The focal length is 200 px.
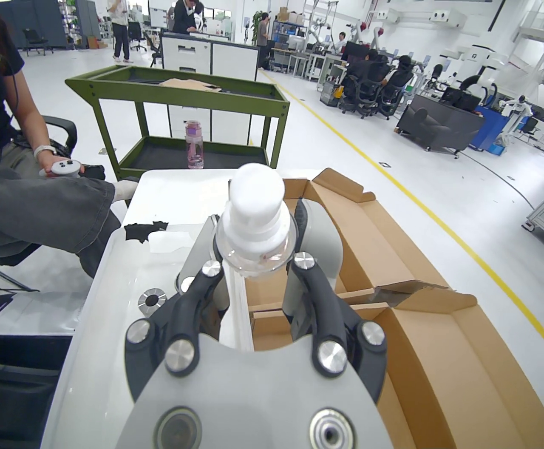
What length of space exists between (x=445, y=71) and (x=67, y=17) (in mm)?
7843

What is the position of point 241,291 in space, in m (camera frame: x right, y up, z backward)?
(-0.032, -0.100, -0.271)

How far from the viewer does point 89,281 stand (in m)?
0.921

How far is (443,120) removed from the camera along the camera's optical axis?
8.855 feet

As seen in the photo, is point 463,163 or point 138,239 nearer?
point 138,239

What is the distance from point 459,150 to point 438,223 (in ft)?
8.436

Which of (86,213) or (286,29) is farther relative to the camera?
(286,29)

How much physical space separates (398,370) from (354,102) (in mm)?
4587

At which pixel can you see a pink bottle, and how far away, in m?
(193, 143), 0.902 m

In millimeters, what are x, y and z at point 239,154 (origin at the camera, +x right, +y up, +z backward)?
(-142, 341, -1133)

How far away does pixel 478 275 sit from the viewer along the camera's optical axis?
126.0cm

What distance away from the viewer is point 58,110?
7.350 feet

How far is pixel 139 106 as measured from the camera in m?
0.969

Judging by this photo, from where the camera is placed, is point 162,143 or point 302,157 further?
point 302,157

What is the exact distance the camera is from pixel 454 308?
0.369 m

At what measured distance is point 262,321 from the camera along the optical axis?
281 millimetres

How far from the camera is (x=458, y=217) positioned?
5.716ft

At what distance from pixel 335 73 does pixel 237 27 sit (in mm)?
3240
